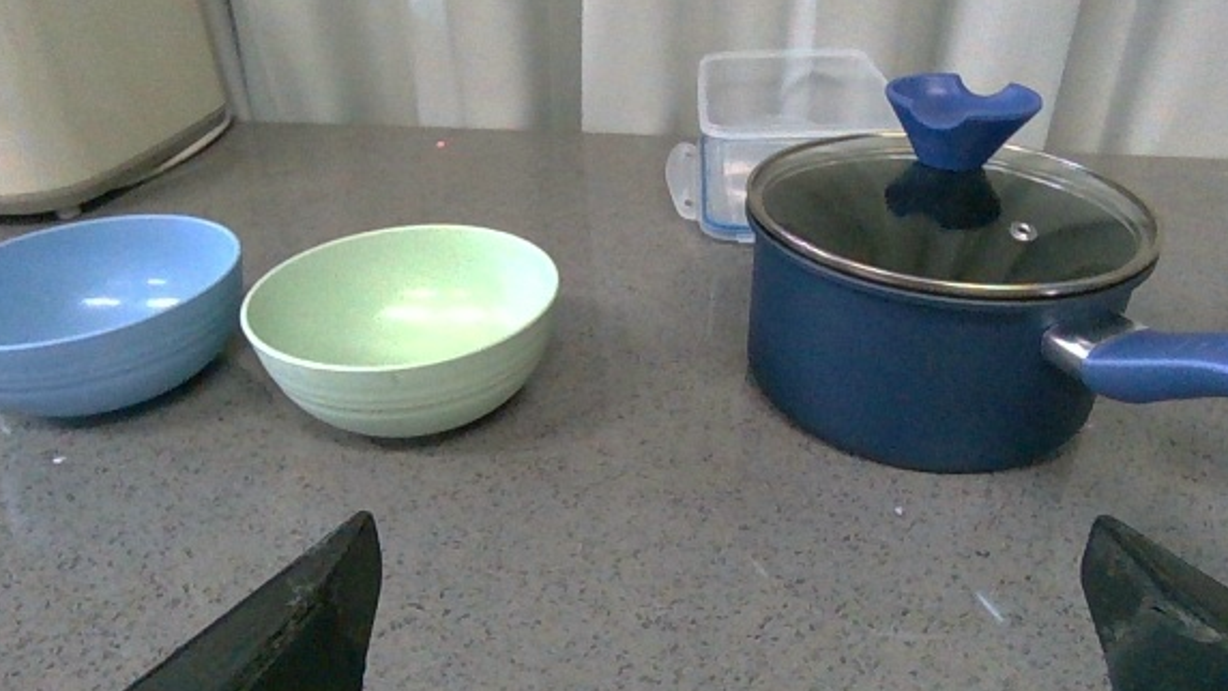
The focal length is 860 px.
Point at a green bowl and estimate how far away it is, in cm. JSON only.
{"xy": [398, 333], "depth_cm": 42.4}
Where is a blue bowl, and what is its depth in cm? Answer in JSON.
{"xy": [35, 312], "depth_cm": 41.9}
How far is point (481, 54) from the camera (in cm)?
73.4
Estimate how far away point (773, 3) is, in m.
0.695
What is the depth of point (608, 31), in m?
0.709
